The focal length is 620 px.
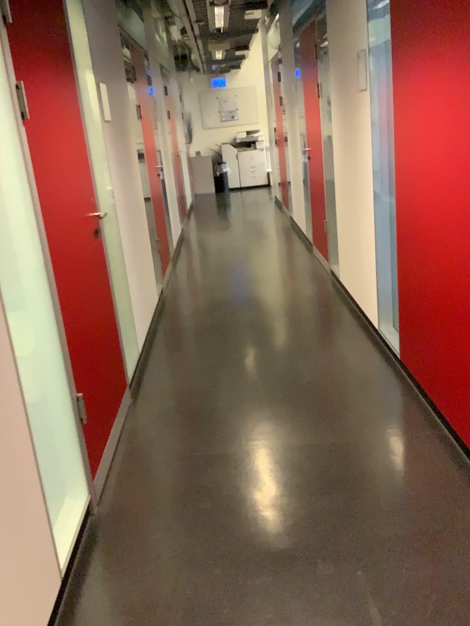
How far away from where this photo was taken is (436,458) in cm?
260

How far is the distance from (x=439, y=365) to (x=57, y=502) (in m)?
1.67

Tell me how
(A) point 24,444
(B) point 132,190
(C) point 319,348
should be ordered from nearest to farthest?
(A) point 24,444 < (C) point 319,348 < (B) point 132,190

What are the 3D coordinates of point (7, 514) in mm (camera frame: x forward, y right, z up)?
(1586, -581, -514)

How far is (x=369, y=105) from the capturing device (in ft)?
11.7

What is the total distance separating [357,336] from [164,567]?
89.4 inches

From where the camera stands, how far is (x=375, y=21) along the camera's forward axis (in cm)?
324

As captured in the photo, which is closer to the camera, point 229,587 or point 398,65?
point 229,587

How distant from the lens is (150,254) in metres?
4.88

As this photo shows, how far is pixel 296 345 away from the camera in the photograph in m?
4.02

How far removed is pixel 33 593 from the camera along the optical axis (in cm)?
173

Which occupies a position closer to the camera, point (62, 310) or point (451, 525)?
point (451, 525)

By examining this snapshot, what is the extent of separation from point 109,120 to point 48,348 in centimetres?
216

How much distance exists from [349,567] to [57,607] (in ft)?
3.09

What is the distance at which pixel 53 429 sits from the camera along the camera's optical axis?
82.8 inches

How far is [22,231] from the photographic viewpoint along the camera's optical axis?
1995mm

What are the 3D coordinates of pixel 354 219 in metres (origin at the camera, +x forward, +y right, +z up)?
(4.12, 0.79, 0.62)

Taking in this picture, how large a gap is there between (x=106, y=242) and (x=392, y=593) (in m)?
2.08

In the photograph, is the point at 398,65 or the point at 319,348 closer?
the point at 398,65

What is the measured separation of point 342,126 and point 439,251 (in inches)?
70.8

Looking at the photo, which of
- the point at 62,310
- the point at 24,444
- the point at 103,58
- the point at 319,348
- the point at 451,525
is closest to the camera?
the point at 24,444

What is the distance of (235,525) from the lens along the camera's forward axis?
231 centimetres

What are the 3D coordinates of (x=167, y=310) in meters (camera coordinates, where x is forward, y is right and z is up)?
(4.96, -0.54, 0.02)
